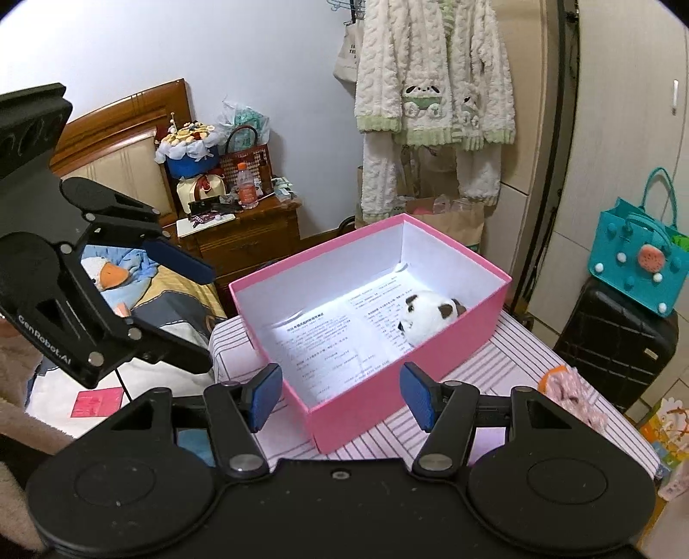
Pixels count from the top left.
1. Is it the case that the surface at (340, 184) is closer to the camera than the surface at (571, 407)?
No
2. the surface at (361, 446) further than 80 centimetres from cam
No
3. Is the separation between the surface at (86, 373) and the camera under 20 centimetres?
Yes
4. For this image, determine the depth of the surface at (252, 50). [cm] No need to be exact. Spell it out.
One hundred one centimetres
